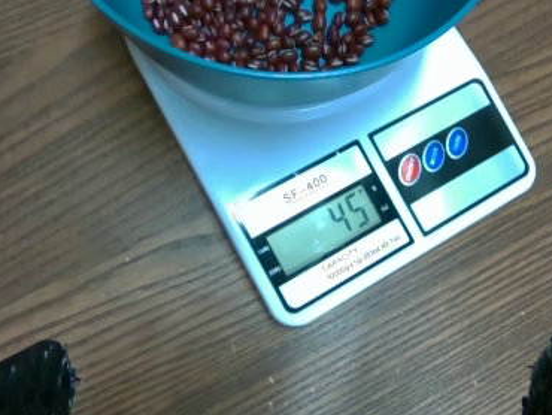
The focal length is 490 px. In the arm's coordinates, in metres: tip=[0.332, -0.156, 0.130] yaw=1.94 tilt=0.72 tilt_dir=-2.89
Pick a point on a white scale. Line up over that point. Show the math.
White scale: pixel (464, 153)
Where the gripper would land: (275, 345)
Offset right in the image ≈ 0.090 m
Offset up in the image ≈ 0.093 m
Image right, in the arm's axes = (cos(yaw), sin(yaw)) = (cos(1.94), sin(1.94)) = (-0.361, 0.933)
Image up, in the arm's axes = (-sin(yaw), cos(yaw)) = (-0.933, -0.361)
Move = offset right × image right + offset up × image up = 0.090 × (-0.361, 0.933) + 0.093 × (-0.933, -0.361) = (-0.119, 0.050) m
Goal = tip + move = (0.332, -0.156) + (-0.119, 0.050) = (0.213, -0.106) m
Length of the move = √((-0.119)² + 0.050²) = 0.129 m
Lined up before the move (within 0.02 m)? 0.129 ≥ 0.02, so no
